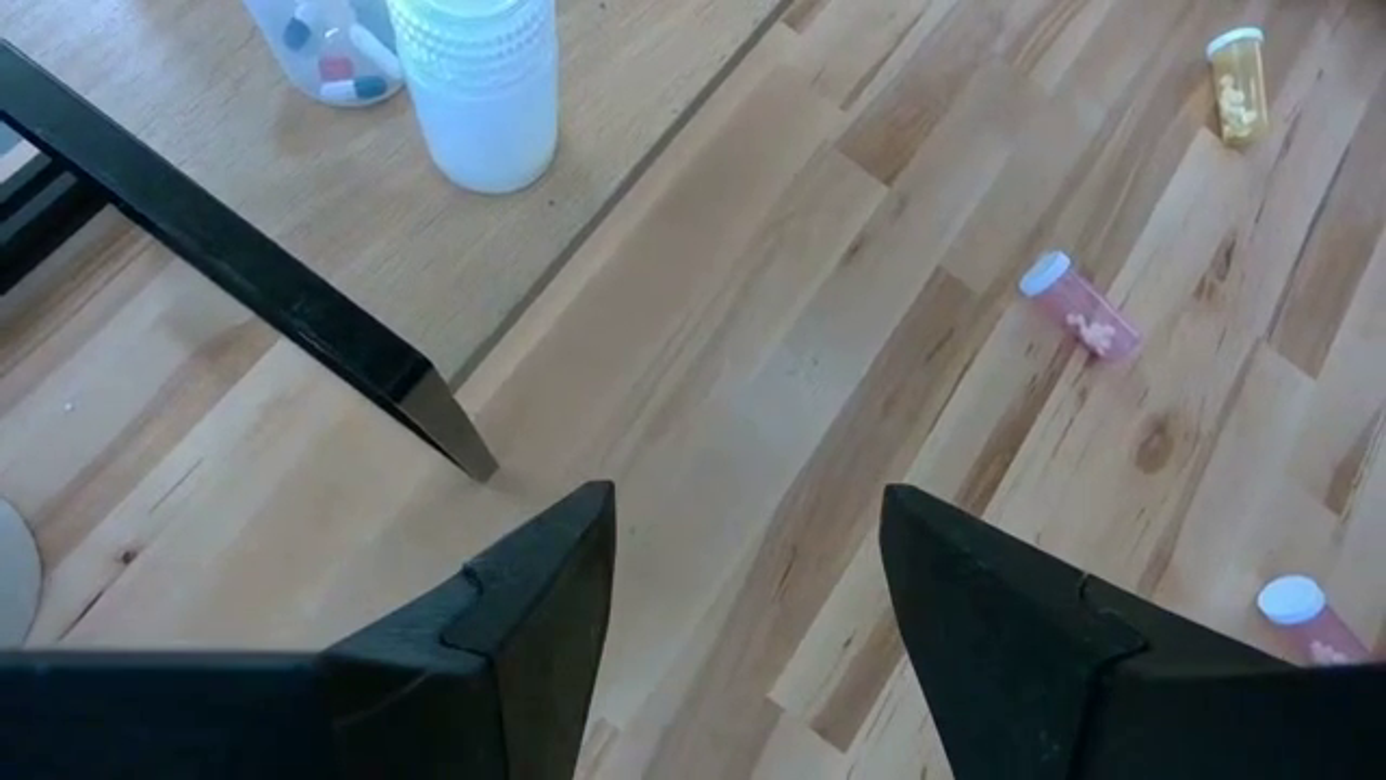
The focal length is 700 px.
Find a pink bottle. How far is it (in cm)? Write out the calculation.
Position in the image: (1055, 289)
Endpoints: (1035, 264), (1127, 356)
Span in the image = √((1127 - 1035)² + (356 - 264)²) = 130 px
Real span ≈ 7.3 cm
Distance = focal length · real span / span in the image = 700 · 7.3 / 130 = 39.3 cm
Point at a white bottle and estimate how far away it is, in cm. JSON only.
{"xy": [479, 44], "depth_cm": 13.1}
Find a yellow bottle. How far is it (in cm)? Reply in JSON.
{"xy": [1235, 50], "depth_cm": 42.1}
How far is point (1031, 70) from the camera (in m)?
0.413
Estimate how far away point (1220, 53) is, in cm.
42.6
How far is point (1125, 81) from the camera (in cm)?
42.3
